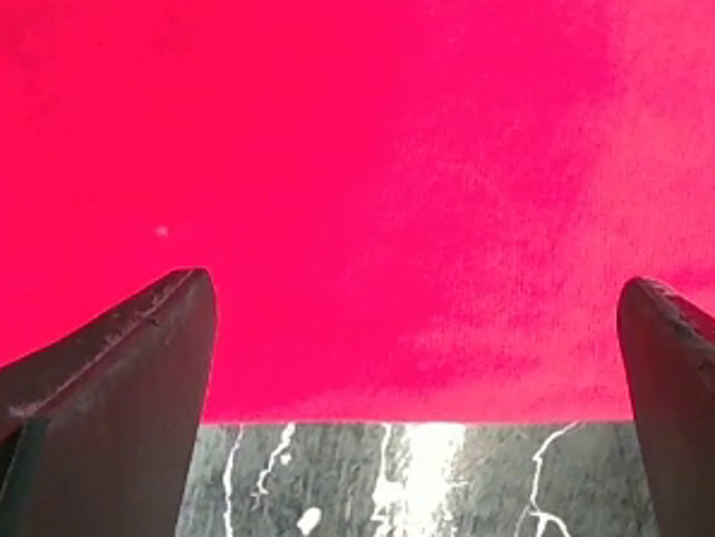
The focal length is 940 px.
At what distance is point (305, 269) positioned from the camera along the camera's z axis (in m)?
0.214

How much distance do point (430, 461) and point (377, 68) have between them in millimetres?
103

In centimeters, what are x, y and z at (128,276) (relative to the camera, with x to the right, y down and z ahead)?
(-4.7, 0.1, 19.8)

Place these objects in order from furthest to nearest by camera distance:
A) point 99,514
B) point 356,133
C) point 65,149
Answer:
point 356,133
point 65,149
point 99,514

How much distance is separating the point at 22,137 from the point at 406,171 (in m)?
0.083

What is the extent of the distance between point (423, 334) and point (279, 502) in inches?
2.08

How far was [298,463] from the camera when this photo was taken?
0.761ft

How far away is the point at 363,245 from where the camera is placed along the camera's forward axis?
21.8 centimetres

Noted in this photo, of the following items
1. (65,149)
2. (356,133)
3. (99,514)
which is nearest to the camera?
(99,514)

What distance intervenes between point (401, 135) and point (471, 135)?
18 millimetres

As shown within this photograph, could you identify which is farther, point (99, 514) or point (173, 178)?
point (173, 178)

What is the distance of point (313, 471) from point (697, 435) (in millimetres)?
136

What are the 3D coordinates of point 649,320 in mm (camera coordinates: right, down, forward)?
(42, 7, 134)

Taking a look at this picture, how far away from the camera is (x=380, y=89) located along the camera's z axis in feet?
0.684

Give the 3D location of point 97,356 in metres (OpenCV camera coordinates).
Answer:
(-0.029, 0.010, 0.108)

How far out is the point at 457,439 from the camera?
0.248 metres

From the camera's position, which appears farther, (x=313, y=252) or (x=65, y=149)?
(x=313, y=252)

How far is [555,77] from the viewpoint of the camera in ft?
0.740

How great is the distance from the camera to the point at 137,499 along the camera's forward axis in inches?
4.58

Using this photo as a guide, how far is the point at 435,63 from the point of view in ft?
0.696

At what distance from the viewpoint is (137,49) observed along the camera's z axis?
7.32 inches

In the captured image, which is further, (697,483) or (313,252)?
(313,252)

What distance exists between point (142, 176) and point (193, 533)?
8.6cm
